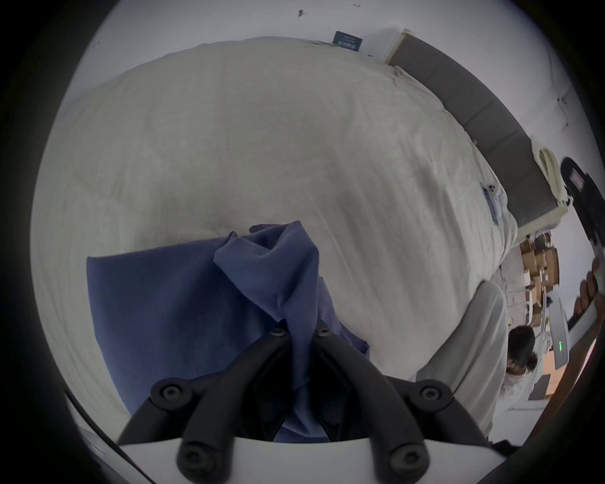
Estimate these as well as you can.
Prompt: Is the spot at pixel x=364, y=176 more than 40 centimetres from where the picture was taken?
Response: no

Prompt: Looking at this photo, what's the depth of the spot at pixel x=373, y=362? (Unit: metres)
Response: 0.166

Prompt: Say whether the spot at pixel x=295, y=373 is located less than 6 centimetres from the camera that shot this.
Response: no

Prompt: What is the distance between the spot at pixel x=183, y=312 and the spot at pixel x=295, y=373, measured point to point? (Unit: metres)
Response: 0.108

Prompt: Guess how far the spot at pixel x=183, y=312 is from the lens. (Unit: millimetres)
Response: 124

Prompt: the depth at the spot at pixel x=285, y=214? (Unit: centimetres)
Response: 18.0

